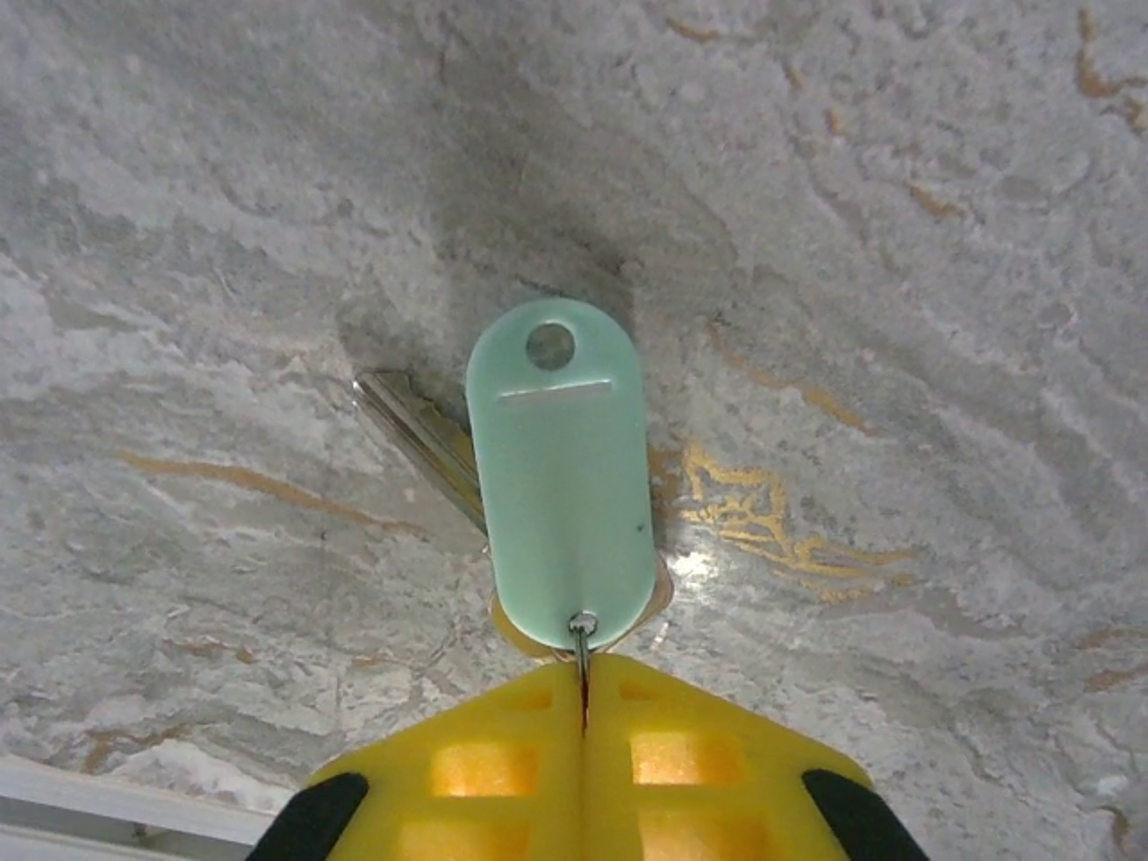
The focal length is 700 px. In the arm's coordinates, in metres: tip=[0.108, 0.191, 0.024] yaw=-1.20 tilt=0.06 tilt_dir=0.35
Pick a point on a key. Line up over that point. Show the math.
Key: at (556, 476)
Spot straight below the gripper: (583, 663)
Offset right in the image ~ -0.003 m
Offset up in the image ~ 0.029 m
Image right, in the arm's axes = (cos(yaw), sin(yaw)) = (cos(-1.20), sin(-1.20)) = (0.362, -0.932)
Image up, in the arm's axes = (-sin(yaw), cos(yaw)) = (0.932, 0.362)
Move = offset right * image right + offset up * image up = -0.003 * (0.362, -0.932) + 0.029 * (0.932, 0.362) = (0.026, 0.013) m
Target = tip + move = (0.108, 0.191) + (0.026, 0.013) = (0.134, 0.204) m
Length of the move = sqrt(0.026**2 + 0.013**2) = 0.029 m
Lined up already (within 0.02 m)? 0.029 >= 0.02, so no
